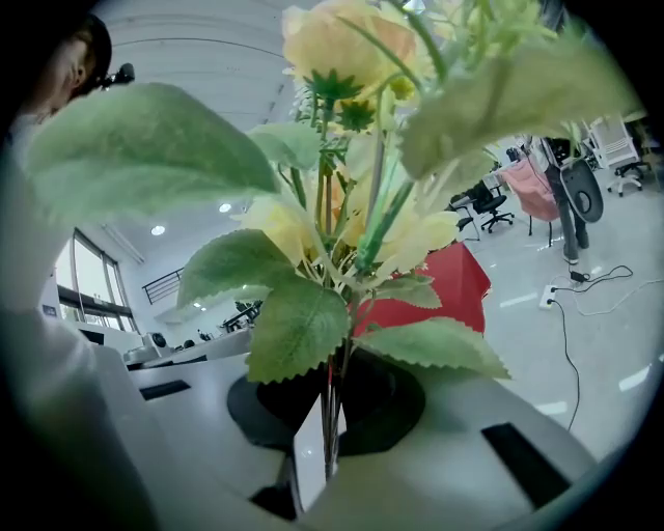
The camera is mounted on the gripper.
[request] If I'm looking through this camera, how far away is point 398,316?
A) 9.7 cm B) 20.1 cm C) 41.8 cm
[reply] C
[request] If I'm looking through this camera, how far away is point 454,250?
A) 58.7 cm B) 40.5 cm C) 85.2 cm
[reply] A
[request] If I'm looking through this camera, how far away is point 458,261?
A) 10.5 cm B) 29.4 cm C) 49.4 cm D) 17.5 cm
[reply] C
